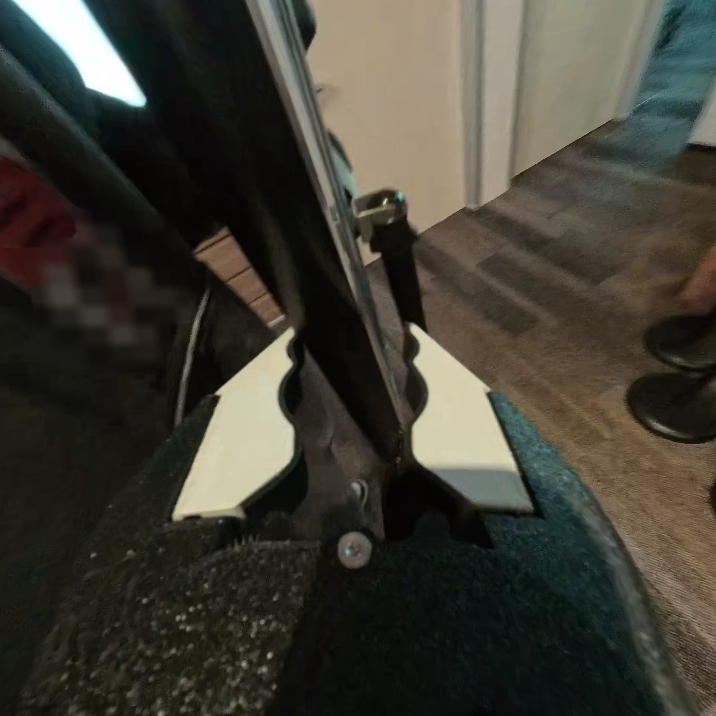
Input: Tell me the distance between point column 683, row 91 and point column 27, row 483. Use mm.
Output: 3475 mm
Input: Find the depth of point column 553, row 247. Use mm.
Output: 1558 mm
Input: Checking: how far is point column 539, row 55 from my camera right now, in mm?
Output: 1574 mm
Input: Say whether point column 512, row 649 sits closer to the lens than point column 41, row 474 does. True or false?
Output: true
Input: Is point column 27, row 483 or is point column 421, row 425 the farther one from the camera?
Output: point column 27, row 483
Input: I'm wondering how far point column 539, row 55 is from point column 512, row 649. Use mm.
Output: 2417 mm
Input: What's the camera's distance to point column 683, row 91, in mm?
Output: 1992 mm
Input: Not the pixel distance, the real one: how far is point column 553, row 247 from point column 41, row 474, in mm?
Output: 1940 mm
